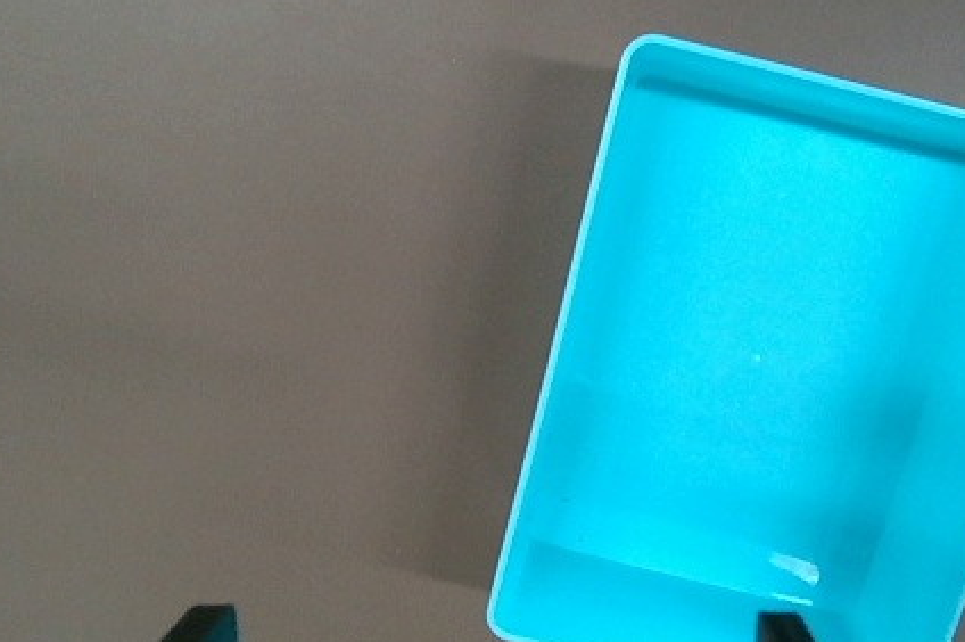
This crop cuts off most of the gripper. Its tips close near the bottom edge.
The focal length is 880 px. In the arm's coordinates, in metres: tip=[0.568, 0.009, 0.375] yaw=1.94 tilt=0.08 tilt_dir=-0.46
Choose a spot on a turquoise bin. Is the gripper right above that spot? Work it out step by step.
Turquoise bin: at (827, 272)
Where the gripper would land: (568, 337)
Error right in the picture ≈ 0.151 m
Error up in the picture ≈ 0.020 m
Picture right, in the arm's axes = (cos(yaw), sin(yaw)) = (cos(1.94), sin(1.94)) = (-0.361, 0.933)
Picture up, in the arm's axes = (-sin(yaw), cos(yaw)) = (-0.933, -0.361)
Move = error right × picture right + error up × picture up = 0.151 × (-0.361, 0.933) + 0.020 × (-0.933, -0.361) = (-0.073, 0.134) m
New position = tip + move = (0.568, 0.009) + (-0.073, 0.134) = (0.495, 0.143) m
Length of the move = √((-0.073)² + 0.134²) = 0.153 m
Lined up (within 0.02 m)? 0.153 ≥ 0.02, so no
